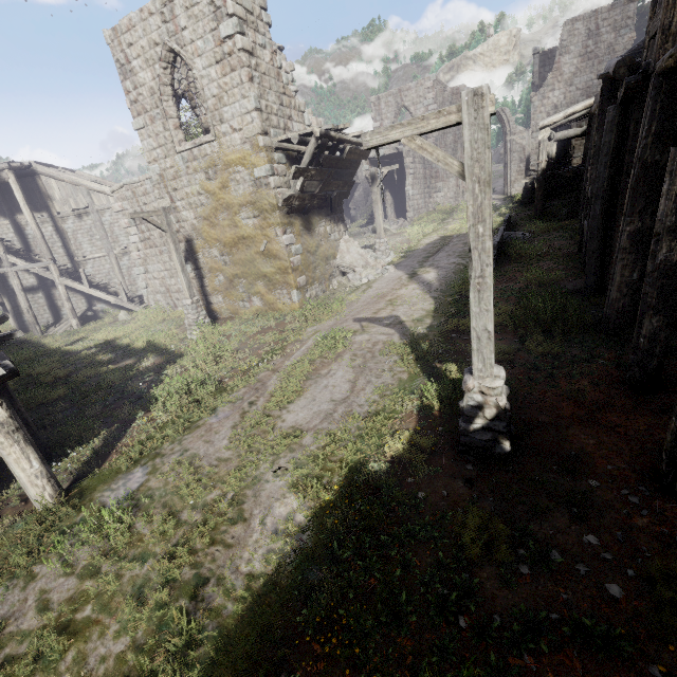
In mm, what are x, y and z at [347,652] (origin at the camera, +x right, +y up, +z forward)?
(84, -2924, 3156)

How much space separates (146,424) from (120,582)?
16.2 ft

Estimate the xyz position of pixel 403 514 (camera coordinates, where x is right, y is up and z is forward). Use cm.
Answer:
(86, -232, 445)

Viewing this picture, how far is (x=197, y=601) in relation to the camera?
3852 millimetres

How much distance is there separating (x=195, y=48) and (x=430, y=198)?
2503 cm

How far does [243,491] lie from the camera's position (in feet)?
17.3

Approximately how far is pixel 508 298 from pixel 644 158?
486cm

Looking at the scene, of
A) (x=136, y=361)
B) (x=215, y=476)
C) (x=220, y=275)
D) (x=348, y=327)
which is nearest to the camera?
(x=215, y=476)

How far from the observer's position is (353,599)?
3684 mm

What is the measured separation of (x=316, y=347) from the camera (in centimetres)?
1000

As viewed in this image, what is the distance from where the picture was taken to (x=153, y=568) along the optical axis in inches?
171

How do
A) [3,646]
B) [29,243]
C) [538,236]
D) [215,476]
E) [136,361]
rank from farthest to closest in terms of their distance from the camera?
[29,243], [538,236], [136,361], [215,476], [3,646]

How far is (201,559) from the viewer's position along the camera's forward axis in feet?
14.2

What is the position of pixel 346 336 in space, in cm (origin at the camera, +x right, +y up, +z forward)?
(23, 5, 993)

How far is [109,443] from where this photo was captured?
26.3 feet

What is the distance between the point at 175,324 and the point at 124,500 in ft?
42.8

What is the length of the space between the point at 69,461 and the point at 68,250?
21.5 m

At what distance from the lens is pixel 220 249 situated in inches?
567

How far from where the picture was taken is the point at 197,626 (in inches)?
138

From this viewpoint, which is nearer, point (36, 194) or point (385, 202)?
point (36, 194)

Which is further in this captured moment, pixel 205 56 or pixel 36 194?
pixel 36 194

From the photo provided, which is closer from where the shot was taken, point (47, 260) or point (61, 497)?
point (61, 497)

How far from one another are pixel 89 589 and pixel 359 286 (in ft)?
43.5
